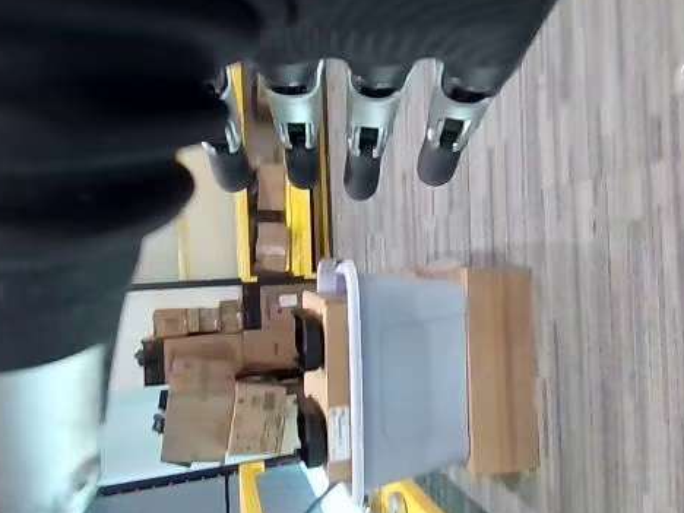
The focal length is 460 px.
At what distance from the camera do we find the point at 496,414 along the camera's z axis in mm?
1224

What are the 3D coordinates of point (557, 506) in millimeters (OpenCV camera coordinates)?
(600, 703, 1354)

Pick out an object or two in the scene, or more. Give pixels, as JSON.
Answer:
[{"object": "box", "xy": [426, 373]}]

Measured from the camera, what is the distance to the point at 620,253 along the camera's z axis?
1.11 m

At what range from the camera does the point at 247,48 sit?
0.07 metres

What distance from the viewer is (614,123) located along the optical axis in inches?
43.24

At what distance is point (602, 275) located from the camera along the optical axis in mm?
1155

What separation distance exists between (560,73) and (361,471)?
1.09 metres

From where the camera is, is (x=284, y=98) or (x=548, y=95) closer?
(x=284, y=98)

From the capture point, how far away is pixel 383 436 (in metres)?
1.12

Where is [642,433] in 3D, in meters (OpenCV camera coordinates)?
(0.662, 0.393, 1.085)

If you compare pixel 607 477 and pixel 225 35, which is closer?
pixel 225 35

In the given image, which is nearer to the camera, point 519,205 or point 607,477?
point 607,477

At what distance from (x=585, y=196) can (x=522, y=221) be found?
233 mm

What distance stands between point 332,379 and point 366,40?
1.05 meters

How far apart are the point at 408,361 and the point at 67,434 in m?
1.12

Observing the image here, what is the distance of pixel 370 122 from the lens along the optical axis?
0.15 meters

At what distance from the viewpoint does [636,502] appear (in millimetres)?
1111
